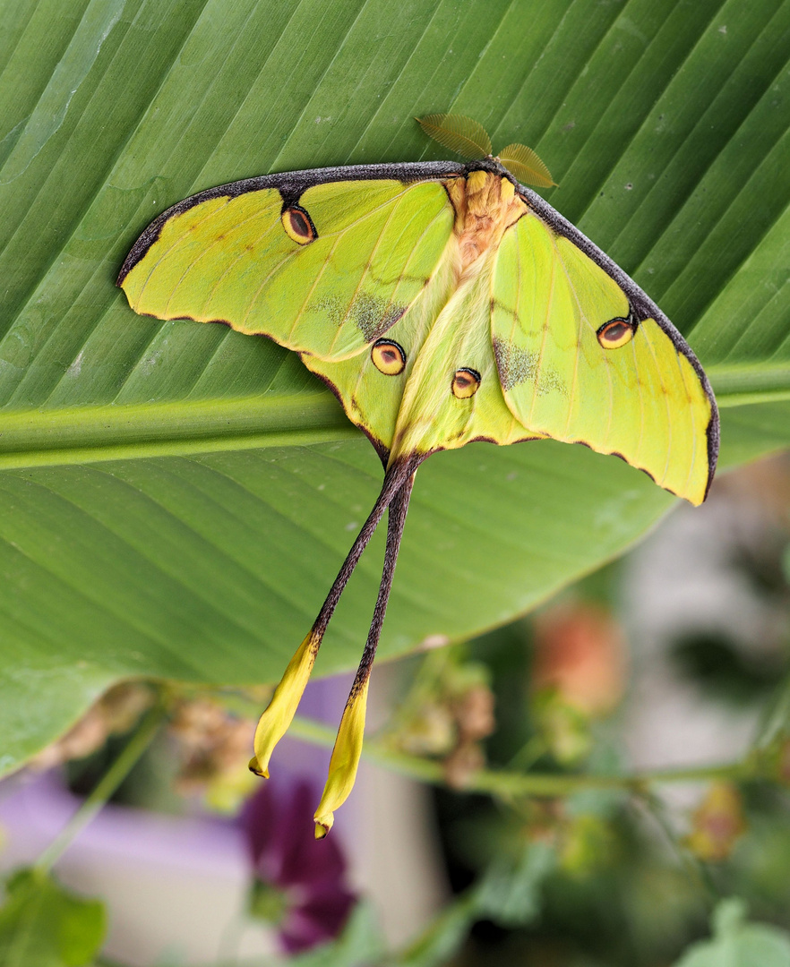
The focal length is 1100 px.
Seen from the camera, the purple flower lies at a depth of 11.6 inches.
Seen from the camera, the green moth at (433, 337) lies at a depth of 8.1 inches.
Seen from the camera, point (762, 158) lies at a depth of 8.3 inches.
Seen from the camera, point (118, 572) lies at a depth of 9.0 inches.
Seen from the camera, point (596, 389) lies at a depth of 8.2 inches.
Seen from the camera, point (787, 745) lies at a depth of 10.1 inches.
A straight line from the green moth at (433, 337) to the purple flower at (295, 868) would be 6.4 inches long.
